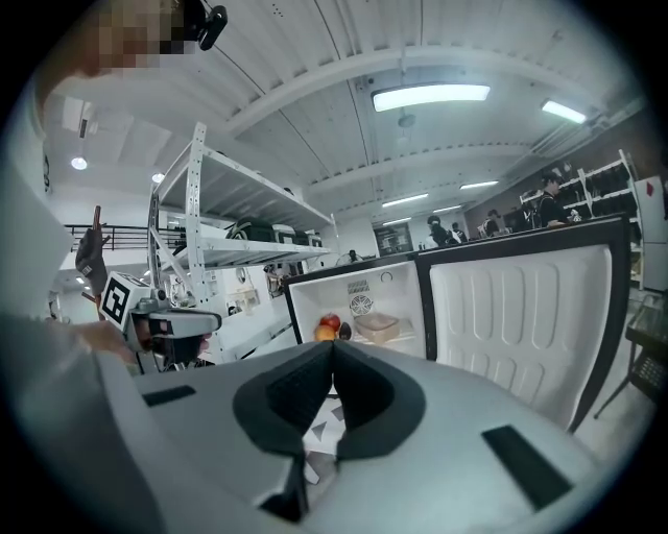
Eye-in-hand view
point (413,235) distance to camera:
16.1 feet
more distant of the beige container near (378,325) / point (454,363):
the beige container near (378,325)
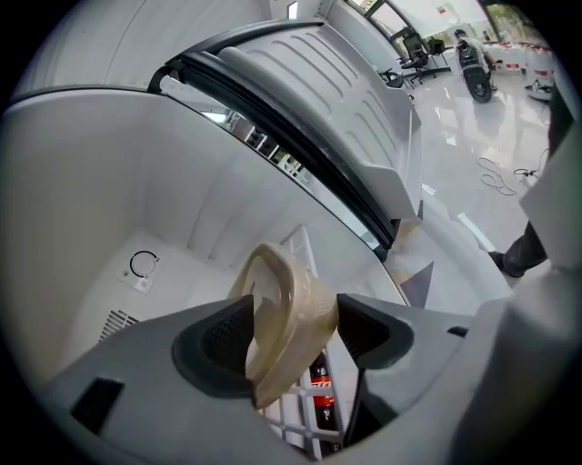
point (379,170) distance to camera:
0.5 feet
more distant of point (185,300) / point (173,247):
point (173,247)
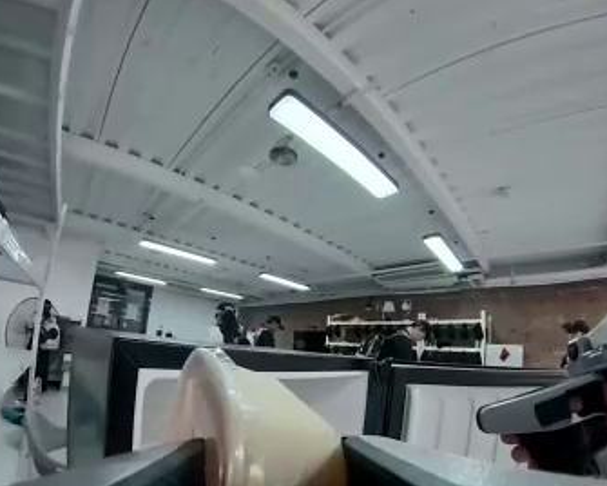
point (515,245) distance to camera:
11.7 feet
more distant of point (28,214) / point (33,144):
point (28,214)
